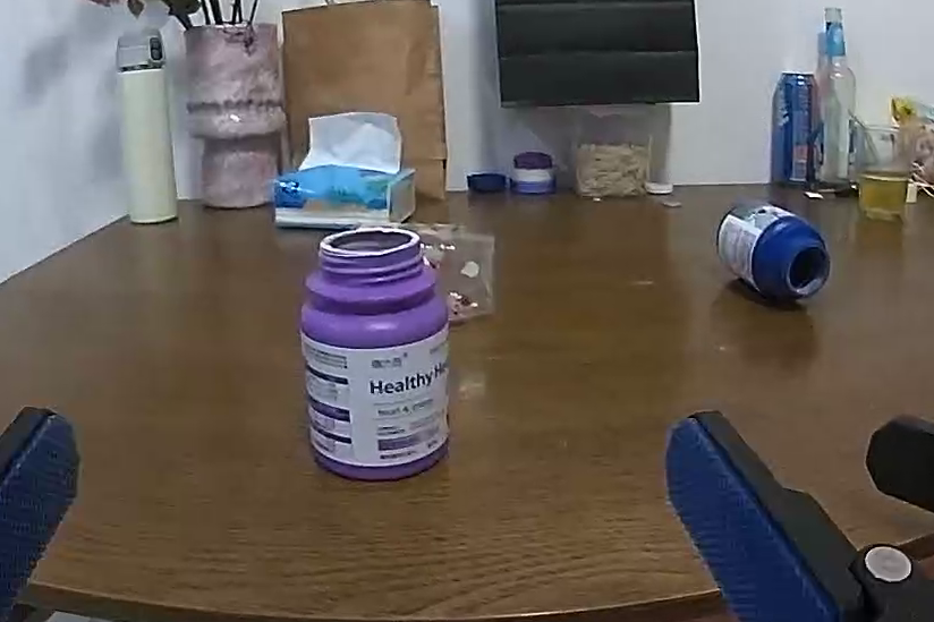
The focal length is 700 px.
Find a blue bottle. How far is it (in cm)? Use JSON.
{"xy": [772, 250], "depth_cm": 43.0}
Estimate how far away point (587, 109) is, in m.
0.85
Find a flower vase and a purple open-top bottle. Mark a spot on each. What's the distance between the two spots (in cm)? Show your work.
Flower vase: pixel (239, 114), depth ~ 86.7 cm
Purple open-top bottle: pixel (375, 358), depth ~ 26.8 cm
Offset across the image ~ 24.5 cm
Depth offset = 86.7 - 26.8 = 59.9 cm
Straight-line distance = sqrt(offset across the image**2 + depth offset**2) = sqrt(24.5**2 + 59.9**2) = 64.7 cm
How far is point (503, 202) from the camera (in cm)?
87.9
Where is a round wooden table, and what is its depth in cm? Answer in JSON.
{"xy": [602, 398], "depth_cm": 34.1}
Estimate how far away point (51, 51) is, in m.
1.00
